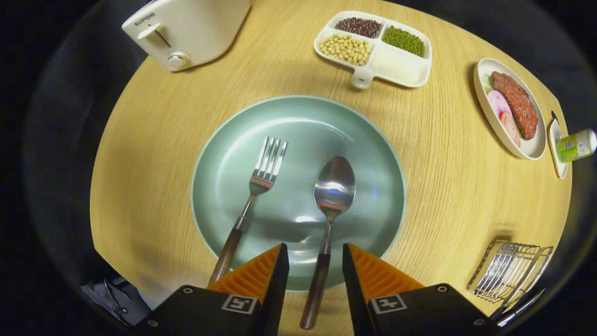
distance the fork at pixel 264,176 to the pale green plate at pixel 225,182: 4.3 cm
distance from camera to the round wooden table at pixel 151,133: 24.4 cm
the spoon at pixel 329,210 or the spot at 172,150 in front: the spoon at pixel 329,210
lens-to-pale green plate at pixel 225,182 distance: 20.3 cm
